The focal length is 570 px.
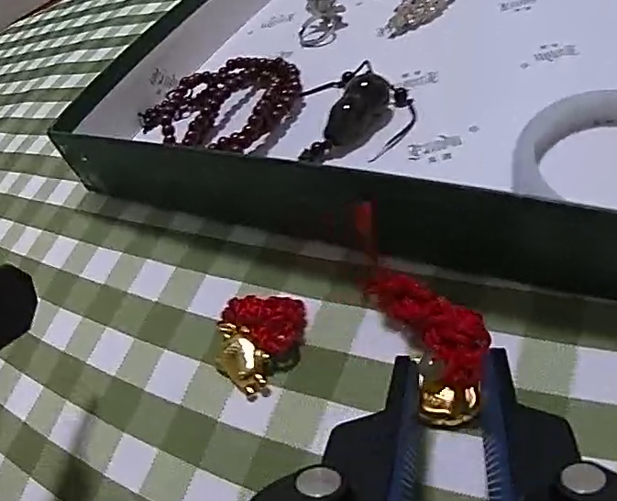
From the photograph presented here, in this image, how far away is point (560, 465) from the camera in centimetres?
7.6

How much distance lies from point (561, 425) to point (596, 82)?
0.152 m

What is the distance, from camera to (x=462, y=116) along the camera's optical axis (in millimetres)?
193

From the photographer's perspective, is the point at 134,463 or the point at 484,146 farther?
the point at 484,146

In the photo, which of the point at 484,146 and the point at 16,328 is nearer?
the point at 16,328

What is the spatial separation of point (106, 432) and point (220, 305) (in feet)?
0.177

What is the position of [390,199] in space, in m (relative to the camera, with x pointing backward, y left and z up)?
(-0.138, -0.020, 0.013)

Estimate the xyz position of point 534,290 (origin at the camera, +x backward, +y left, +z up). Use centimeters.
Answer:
(-14.1, -6.0, -1.1)

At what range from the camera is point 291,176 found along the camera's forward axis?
150 mm

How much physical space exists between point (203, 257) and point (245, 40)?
0.477ft

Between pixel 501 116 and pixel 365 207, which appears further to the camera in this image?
pixel 501 116

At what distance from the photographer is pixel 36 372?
0.181 m

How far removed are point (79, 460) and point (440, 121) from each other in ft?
0.547

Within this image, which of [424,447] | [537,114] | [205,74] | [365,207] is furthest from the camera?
[205,74]

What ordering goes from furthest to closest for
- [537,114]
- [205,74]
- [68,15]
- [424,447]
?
[68,15], [205,74], [537,114], [424,447]

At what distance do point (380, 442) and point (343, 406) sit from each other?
0.050m

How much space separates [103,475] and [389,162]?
0.446 feet

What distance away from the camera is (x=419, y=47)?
0.756 ft

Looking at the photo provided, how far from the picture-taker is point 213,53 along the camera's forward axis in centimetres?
28.2

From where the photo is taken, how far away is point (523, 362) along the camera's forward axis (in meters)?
0.130

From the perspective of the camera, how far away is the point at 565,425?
0.084 metres

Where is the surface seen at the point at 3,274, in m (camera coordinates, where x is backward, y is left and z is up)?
(-0.129, 0.080, -0.006)

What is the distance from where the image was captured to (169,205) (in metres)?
0.209
